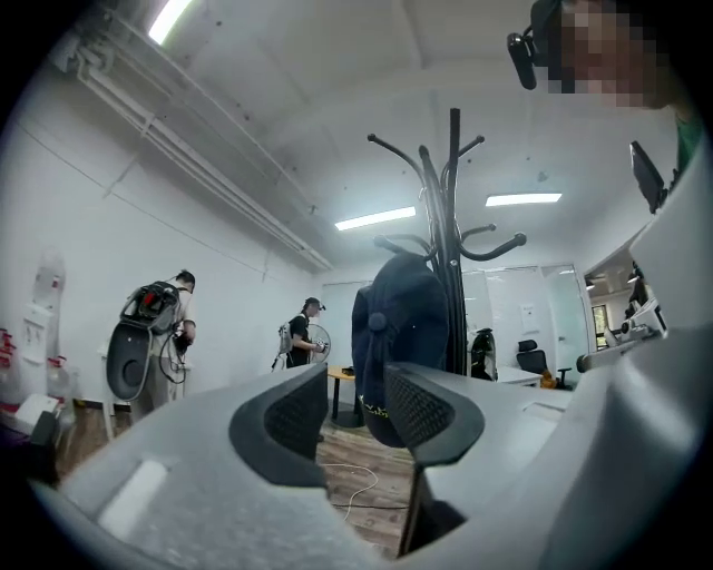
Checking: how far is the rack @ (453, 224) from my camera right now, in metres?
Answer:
That's 0.271m.
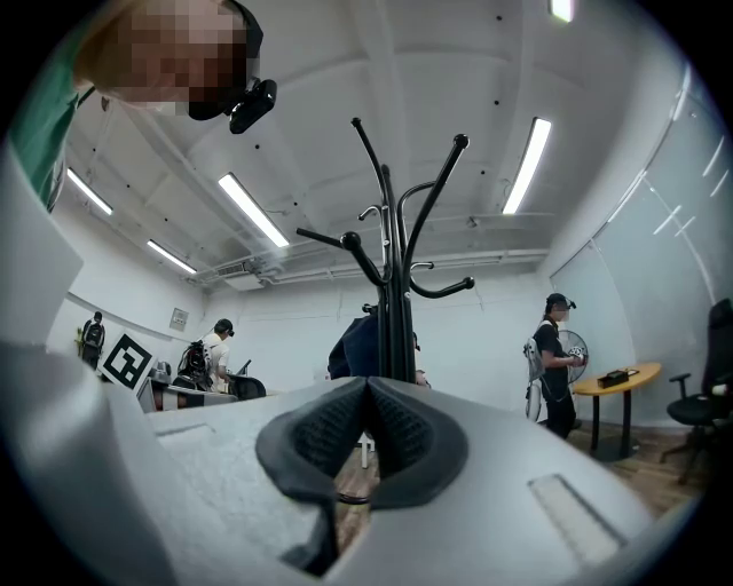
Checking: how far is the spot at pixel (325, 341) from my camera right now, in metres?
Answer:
That's 3.002m.
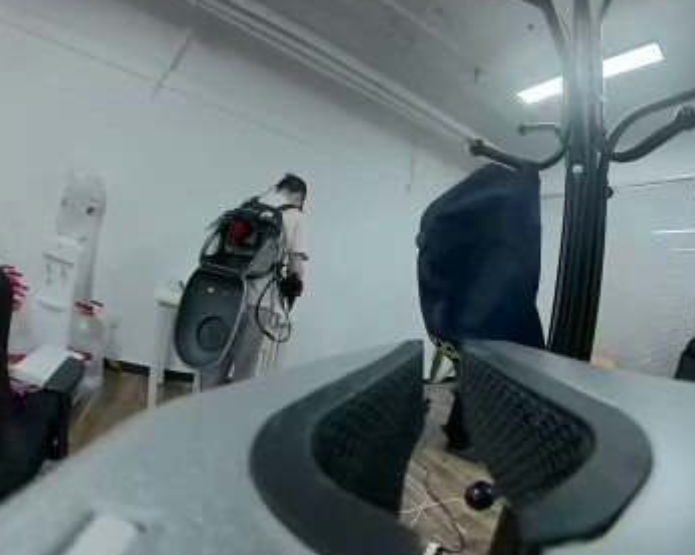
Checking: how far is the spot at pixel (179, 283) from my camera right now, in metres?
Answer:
That's 2.378m.
